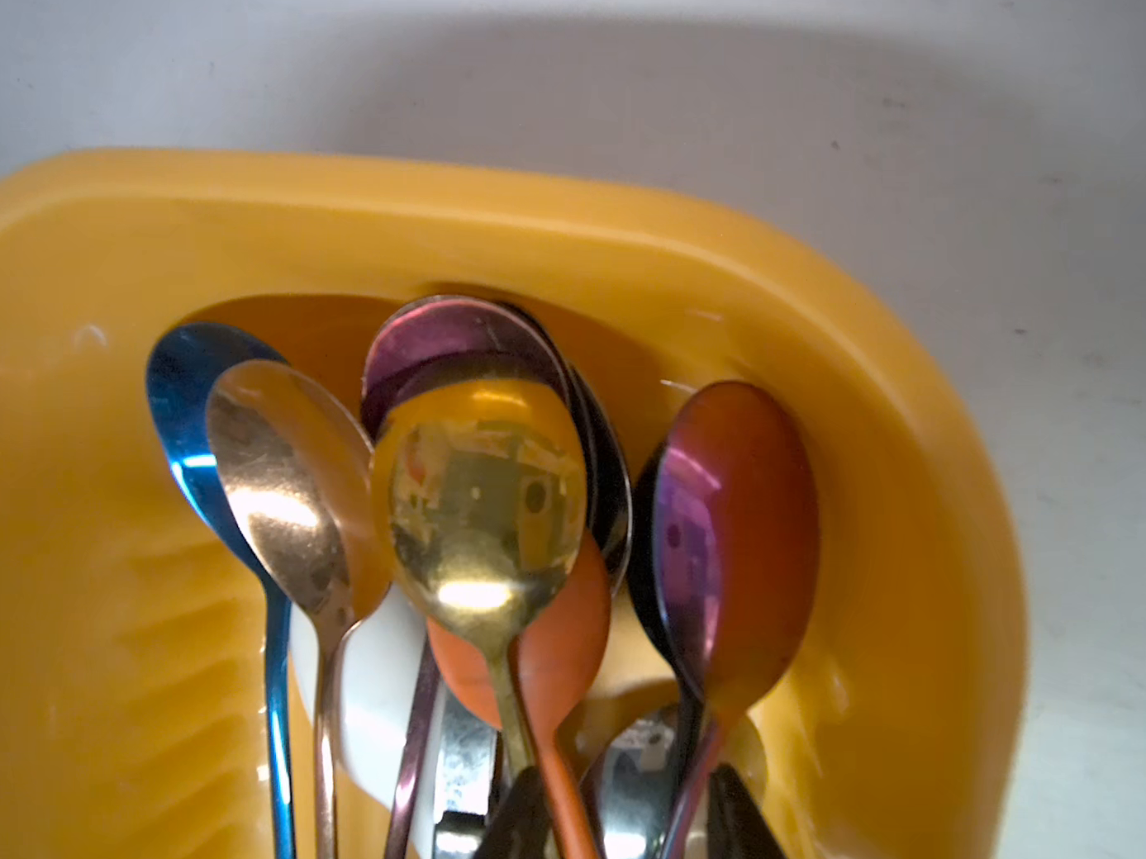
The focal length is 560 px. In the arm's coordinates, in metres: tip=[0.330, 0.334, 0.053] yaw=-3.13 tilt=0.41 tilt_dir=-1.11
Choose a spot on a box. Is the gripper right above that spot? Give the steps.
Box: at (40, 416)
Going straight down, the gripper lands at: (636, 730)
Offset right in the picture ~ -0.092 m
Offset up in the picture ~ 0.060 m
Picture right, in the arm's axes = (cos(yaw), sin(yaw)) = (cos(-3.13), sin(-3.13)) = (-1.000, -0.012)
Picture up, in the arm's axes = (-sin(yaw), cos(yaw)) = (0.012, -1.000)
Move = offset right * picture right + offset up * picture up = -0.092 * (-1.000, -0.012) + 0.060 * (0.012, -1.000) = (0.093, -0.059) m
Goal = tip + move = (0.330, 0.334) + (0.093, -0.059) = (0.423, 0.275) m
Distance to move = sqrt(0.093**2 + (-0.059)**2) = 0.110 m
Lined up (within 0.02 m)? 0.110 >= 0.02, so no
